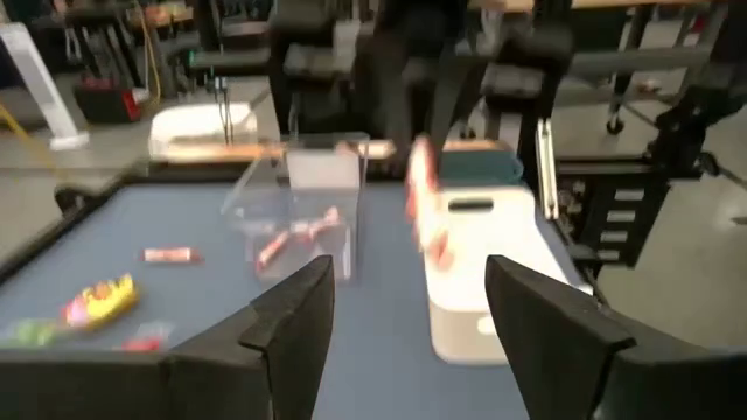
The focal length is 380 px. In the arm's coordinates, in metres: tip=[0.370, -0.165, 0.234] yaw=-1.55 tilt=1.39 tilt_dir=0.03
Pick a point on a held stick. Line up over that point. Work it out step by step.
Held stick: at (419, 193)
Spot straight below the gripper: below the picture
Offset right in the picture ~ 0.011 m
Offset up in the picture ~ 0.086 m
Picture right, in the arm's axes = (cos(yaw), sin(yaw)) = (cos(-1.55), sin(-1.55)) = (0.021, -1.000)
Picture up, in the arm's axes = (-sin(yaw), cos(yaw)) = (1.000, 0.021)
Move = offset right * picture right + offset up * picture up = 0.011 * (0.021, -1.000) + 0.086 * (1.000, 0.021) = (0.086, -0.009) m
New position = tip + move = (0.370, -0.165) + (0.086, -0.009) = (0.456, -0.174) m
Distance to move = sqrt(0.086**2 + (-0.009)**2) = 0.086 m
Already lined up (within 0.02 m)? 0.086 >= 0.02, so no
